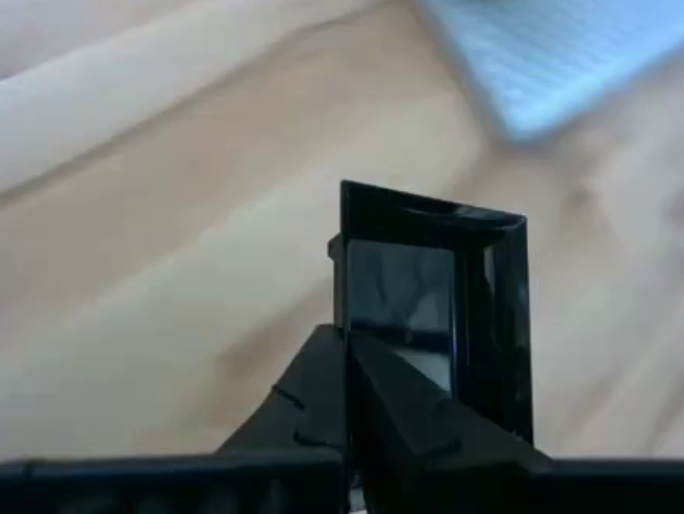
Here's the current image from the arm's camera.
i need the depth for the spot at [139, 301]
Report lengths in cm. 18.3cm
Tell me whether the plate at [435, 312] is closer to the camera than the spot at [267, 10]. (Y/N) Y
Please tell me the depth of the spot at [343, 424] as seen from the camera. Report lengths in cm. 6.7cm
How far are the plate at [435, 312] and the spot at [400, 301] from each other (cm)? 1.0cm
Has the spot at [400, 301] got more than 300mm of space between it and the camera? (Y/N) N
